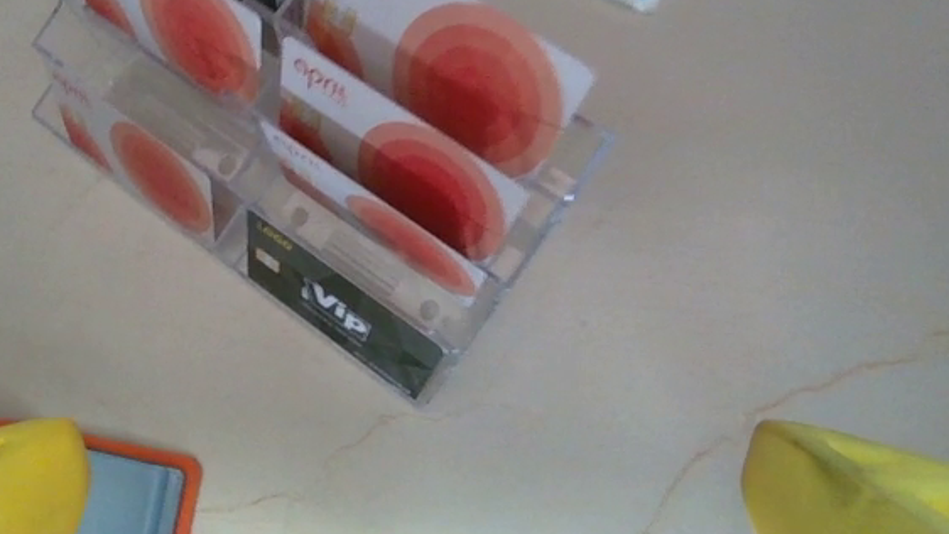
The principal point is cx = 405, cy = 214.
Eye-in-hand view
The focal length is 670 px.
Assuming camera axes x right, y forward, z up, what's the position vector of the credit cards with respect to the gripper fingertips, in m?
(0.014, 0.093, 0.069)
